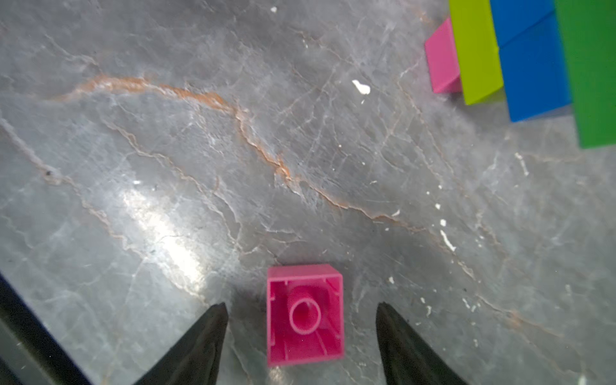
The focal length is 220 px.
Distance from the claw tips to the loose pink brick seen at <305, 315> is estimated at 0.002 m.
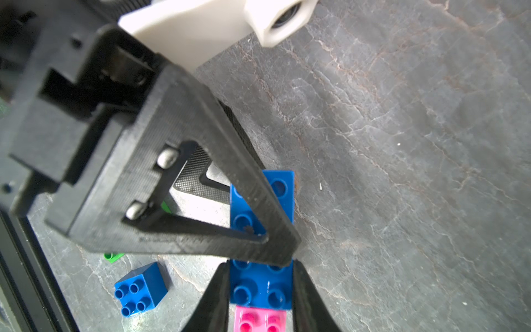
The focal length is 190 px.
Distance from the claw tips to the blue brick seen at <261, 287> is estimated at 0.007 m.
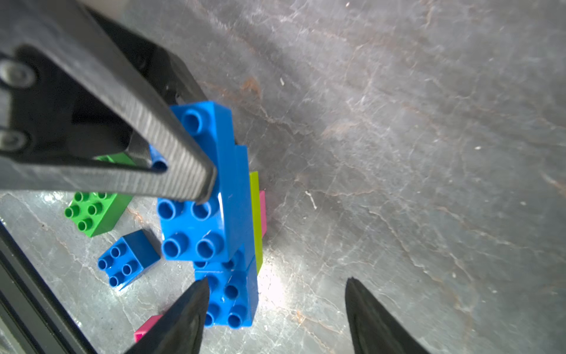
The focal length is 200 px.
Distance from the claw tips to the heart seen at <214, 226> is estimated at 0.043 m.
